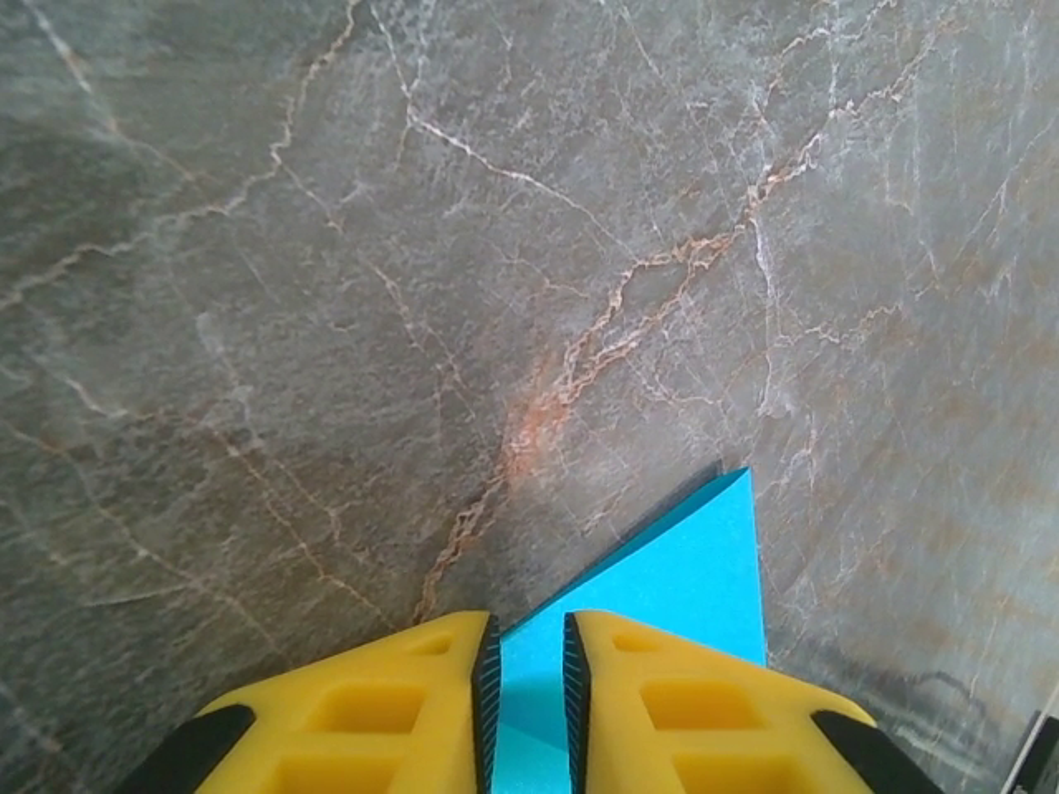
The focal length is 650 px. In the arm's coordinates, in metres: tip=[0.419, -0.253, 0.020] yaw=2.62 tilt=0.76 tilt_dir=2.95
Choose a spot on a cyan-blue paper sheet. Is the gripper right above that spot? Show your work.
Cyan-blue paper sheet: pixel (685, 579)
Where the gripper would land: (510, 627)
Error right in the image ≈ 0.040 m
Error up in the image ≈ -0.006 m, after correcting for the viewing angle (in raw pixels, the point is above the landing spot)
Image right, in the arm's axes = (cos(yaw), sin(yaw)) = (cos(2.62), sin(2.62)) = (-0.867, 0.498)
Image up, in the arm's axes = (-sin(yaw), cos(yaw)) = (-0.498, -0.867)
Move = error right · image right + error up · image up = 0.040 · (-0.867, 0.498) + (-0.006) · (-0.498, -0.867) = (-0.032, 0.025) m
Goal = tip + move = (0.419, -0.253) + (-0.032, 0.025) = (0.387, -0.228) m
Distance to move = √((-0.032)² + 0.025²) = 0.041 m
Lined up (within 0.02 m)? 0.041 ≥ 0.02, so no
